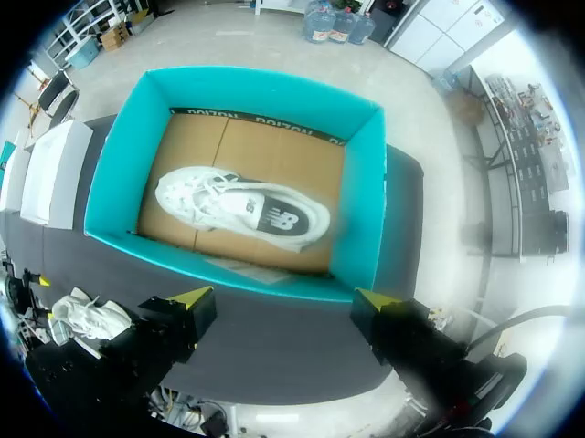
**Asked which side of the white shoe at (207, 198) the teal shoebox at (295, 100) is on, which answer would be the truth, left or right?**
right

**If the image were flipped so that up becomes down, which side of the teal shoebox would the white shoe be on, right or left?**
left

